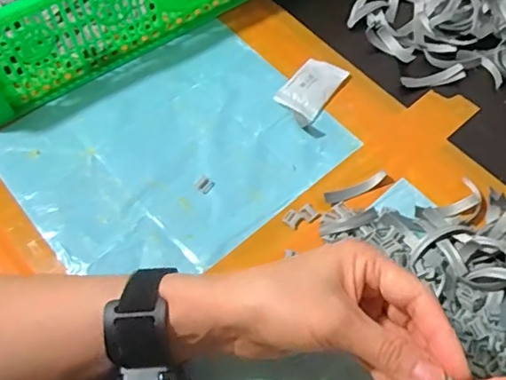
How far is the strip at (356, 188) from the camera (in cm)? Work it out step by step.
Opposite edges: (325, 200), (386, 175)
Actual size: about 5.2 cm
Size in pixels = sqrt((386 - 325)^2 + (200 - 175)^2) = 66 px
Focal length: about 540 px
Distance from the camera = focal length * actual size / size in pixels = 540 * 5.2 / 66 = 42.5 cm
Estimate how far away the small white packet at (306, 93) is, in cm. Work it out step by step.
Opposite edges: (342, 69), (299, 125)
Actual size: about 6.2 cm
Size in pixels = sqrt((342 - 299)^2 + (125 - 69)^2) = 71 px
Distance from the camera = focal length * actual size / size in pixels = 540 * 6.2 / 71 = 47.2 cm
